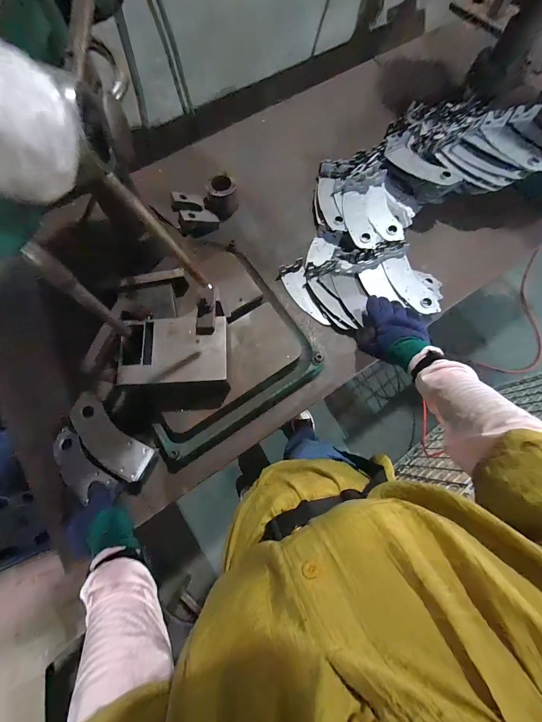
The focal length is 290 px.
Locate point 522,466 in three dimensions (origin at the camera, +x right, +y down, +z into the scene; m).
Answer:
(0.222, 0.093, 0.258)

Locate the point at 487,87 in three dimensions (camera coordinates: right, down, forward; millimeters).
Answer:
(603, -762, 815)

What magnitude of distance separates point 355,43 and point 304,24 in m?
0.293

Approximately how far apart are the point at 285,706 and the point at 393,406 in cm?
131.3

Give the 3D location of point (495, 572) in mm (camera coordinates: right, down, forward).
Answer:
(133, 125, 174)

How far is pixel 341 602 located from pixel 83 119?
1.219 ft

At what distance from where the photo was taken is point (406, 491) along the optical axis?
0.287 m

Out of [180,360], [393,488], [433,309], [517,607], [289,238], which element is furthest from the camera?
[289,238]

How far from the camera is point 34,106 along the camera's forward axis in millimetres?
79

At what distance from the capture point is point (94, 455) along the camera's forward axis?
0.527m

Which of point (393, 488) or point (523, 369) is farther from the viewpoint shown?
point (523, 369)

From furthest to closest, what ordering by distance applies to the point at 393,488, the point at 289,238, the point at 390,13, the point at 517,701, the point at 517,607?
the point at 390,13
the point at 289,238
the point at 393,488
the point at 517,607
the point at 517,701

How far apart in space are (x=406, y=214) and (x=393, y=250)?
109 mm

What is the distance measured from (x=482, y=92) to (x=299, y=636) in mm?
1275

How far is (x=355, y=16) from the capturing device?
1.175 metres

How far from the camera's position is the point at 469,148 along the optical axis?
67.6 cm

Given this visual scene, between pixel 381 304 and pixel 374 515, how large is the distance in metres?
0.485

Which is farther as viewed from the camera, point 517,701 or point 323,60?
point 323,60

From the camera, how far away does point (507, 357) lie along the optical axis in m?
1.458

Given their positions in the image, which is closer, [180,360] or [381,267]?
[180,360]

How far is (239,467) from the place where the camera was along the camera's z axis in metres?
1.275

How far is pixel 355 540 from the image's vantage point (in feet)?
0.719

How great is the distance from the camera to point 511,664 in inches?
5.57
